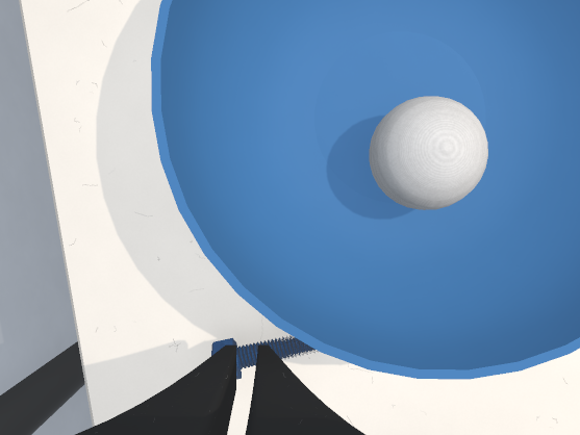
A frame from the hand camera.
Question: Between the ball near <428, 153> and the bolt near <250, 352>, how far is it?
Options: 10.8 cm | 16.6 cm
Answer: 10.8 cm

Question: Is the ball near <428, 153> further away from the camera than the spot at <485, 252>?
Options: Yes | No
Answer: No

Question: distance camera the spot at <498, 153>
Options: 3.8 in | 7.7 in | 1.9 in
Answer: 7.7 in

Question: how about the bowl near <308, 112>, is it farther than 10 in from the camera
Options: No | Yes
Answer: No

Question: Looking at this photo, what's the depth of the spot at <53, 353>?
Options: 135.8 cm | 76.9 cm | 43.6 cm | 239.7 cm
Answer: 76.9 cm

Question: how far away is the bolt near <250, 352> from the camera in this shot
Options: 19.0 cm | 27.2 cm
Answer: 19.0 cm

